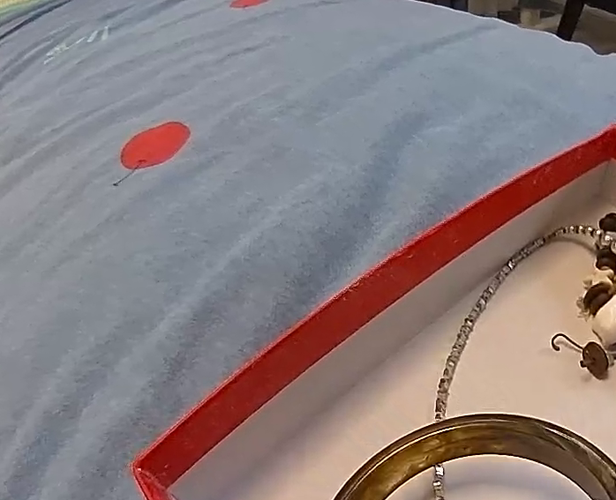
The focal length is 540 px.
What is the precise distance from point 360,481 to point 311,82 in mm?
270

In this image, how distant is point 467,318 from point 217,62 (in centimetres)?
31.4

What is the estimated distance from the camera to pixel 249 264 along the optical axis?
0.698 feet

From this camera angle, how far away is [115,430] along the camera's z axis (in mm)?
170

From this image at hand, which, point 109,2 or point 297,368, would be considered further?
point 109,2

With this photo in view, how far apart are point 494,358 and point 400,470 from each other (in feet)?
0.191

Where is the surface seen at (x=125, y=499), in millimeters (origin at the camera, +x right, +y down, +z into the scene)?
(-61, 71, 151)

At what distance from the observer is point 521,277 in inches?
7.17

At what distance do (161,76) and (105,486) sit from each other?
1.086 ft

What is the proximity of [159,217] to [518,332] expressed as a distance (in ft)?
0.563

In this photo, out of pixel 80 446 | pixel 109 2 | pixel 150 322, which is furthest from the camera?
pixel 109 2

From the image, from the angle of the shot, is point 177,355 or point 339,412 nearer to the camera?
point 339,412

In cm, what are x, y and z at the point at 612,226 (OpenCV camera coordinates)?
(11.2, -1.3, 18.2)

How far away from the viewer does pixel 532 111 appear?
0.882 ft

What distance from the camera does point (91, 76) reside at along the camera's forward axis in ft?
1.487

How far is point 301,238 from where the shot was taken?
21.7cm

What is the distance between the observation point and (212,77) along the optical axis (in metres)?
0.381

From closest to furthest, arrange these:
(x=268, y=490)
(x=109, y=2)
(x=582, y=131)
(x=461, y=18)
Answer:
(x=268, y=490), (x=582, y=131), (x=461, y=18), (x=109, y=2)

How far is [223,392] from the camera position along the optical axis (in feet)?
0.439

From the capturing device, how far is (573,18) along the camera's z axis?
90.2cm

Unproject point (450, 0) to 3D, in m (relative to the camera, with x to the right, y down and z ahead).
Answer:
(0.410, -0.874, 1.686)

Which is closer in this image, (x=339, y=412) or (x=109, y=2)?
(x=339, y=412)

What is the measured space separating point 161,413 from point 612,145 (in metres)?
0.190
